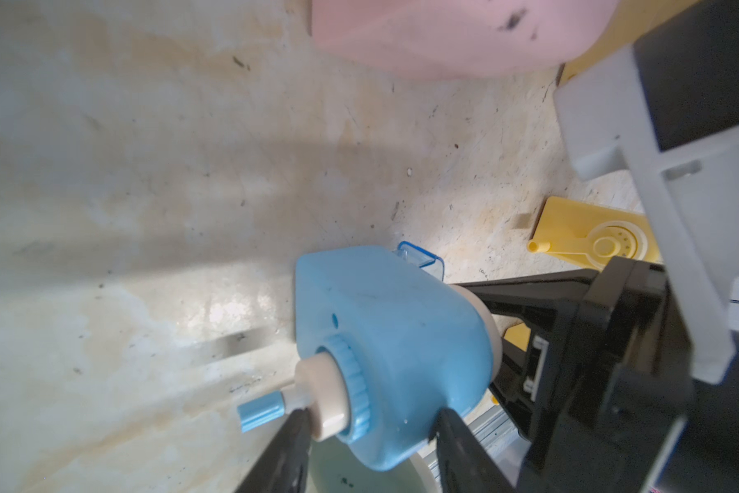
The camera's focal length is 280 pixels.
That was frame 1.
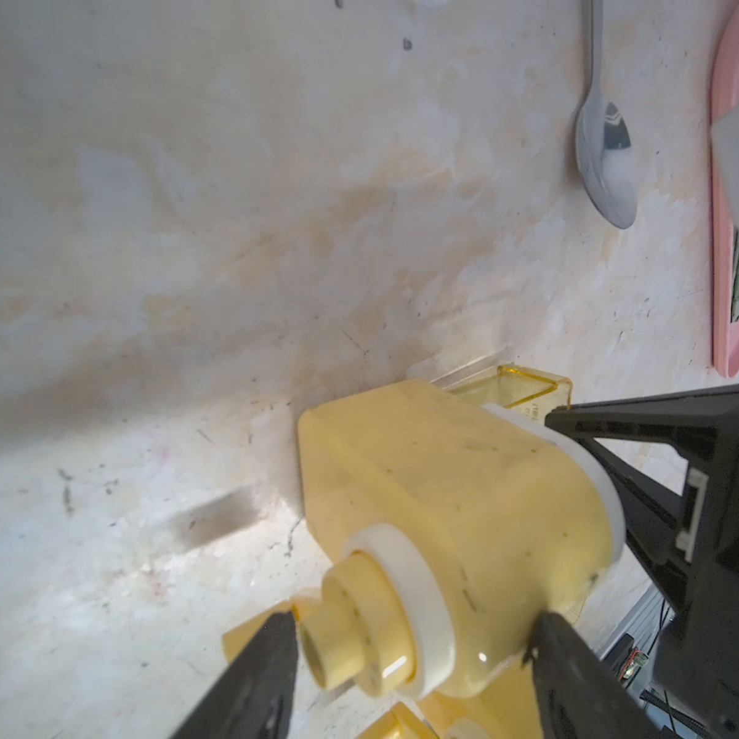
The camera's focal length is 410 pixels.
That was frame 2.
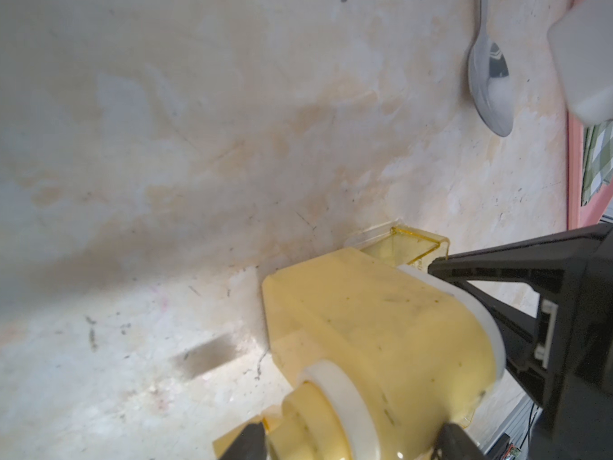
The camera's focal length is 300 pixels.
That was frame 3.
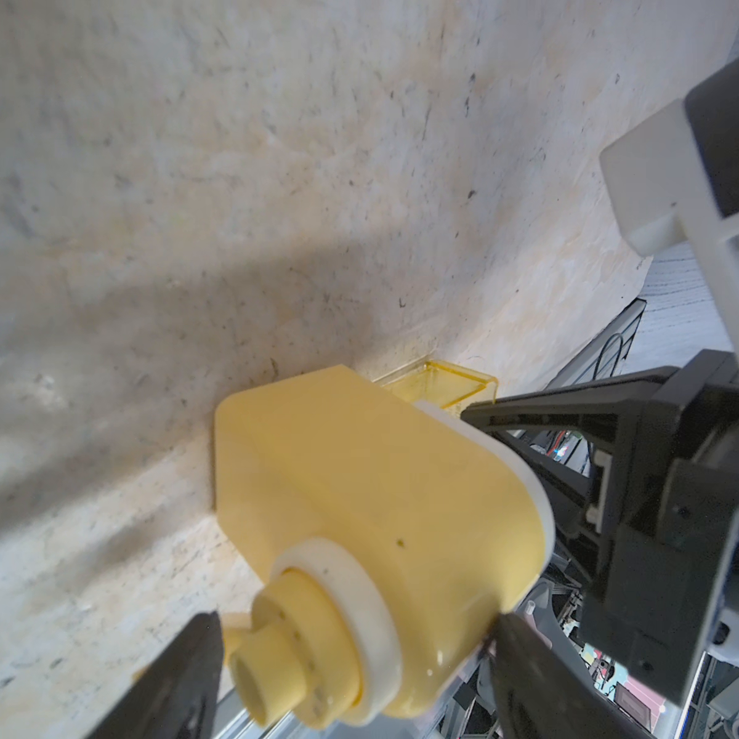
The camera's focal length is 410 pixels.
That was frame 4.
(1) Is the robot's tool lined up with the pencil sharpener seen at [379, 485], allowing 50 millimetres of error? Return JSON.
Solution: {"answer": true}
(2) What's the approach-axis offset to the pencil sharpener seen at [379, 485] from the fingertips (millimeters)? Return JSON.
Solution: {"answer_mm": 8}
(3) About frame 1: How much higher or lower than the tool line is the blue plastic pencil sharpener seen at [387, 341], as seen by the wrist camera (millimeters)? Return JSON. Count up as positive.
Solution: {"up_mm": 23}
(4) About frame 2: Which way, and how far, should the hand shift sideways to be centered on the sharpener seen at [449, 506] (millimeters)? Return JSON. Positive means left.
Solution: {"left_mm": -12}
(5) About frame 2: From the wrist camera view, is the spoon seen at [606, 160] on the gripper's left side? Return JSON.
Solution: {"answer": false}
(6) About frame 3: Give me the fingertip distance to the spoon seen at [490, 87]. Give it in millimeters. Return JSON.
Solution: {"answer_mm": 189}
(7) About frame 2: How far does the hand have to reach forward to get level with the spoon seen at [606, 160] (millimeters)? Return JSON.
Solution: {"answer_mm": 138}
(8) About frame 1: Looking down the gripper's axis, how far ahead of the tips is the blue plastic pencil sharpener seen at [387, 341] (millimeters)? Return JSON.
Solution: {"answer_mm": 7}
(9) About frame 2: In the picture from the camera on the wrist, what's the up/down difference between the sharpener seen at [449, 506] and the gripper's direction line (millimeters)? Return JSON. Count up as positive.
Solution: {"up_mm": 24}
